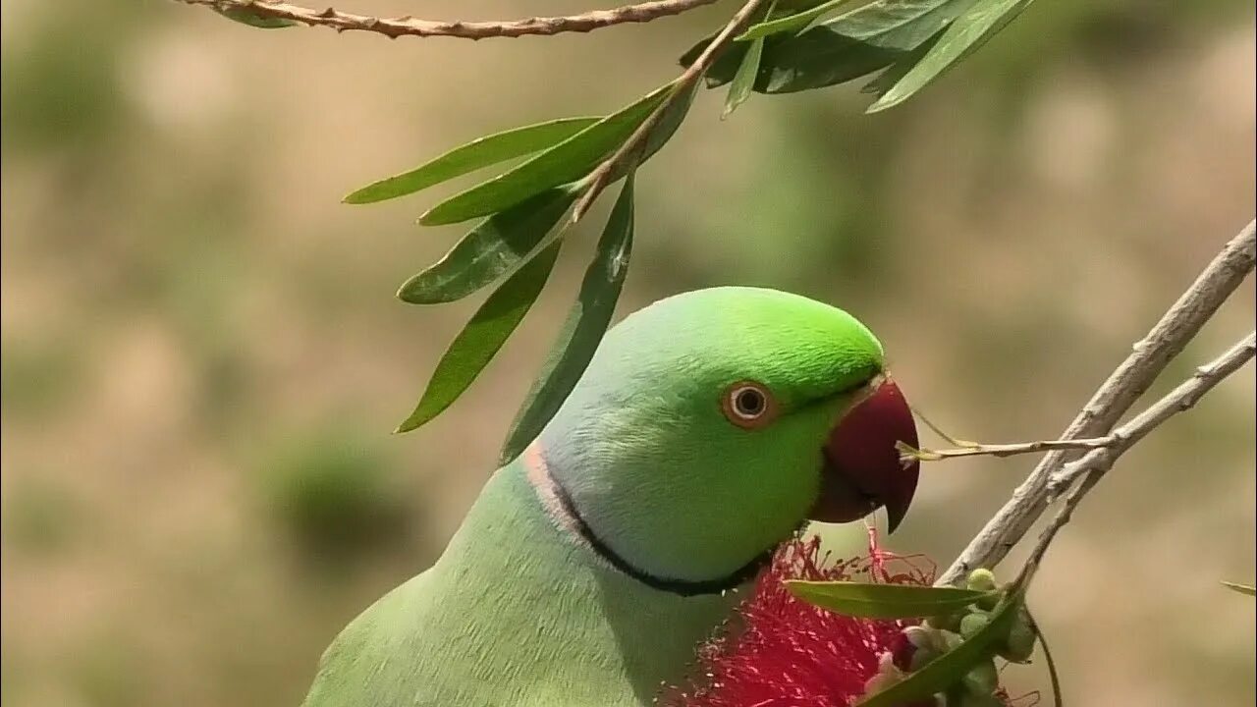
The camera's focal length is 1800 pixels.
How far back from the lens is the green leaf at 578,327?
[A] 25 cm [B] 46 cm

[A]

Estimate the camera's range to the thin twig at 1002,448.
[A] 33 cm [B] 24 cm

[B]

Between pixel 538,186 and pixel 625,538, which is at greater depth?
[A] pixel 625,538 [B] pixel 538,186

[A]

